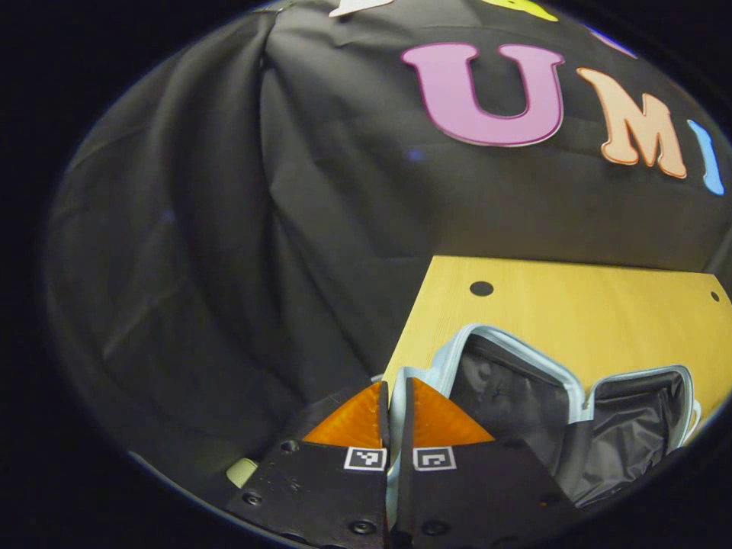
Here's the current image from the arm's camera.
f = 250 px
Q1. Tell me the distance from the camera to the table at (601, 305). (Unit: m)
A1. The table at (601, 305) sits about 0.339m away.

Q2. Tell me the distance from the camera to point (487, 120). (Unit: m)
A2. Point (487, 120) sits about 0.363m away.

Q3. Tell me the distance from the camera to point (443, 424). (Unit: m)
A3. Point (443, 424) sits about 0.083m away.

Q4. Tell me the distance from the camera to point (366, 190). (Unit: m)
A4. Point (366, 190) sits about 0.606m away.

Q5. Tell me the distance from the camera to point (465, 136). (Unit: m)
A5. Point (465, 136) sits about 0.412m away.

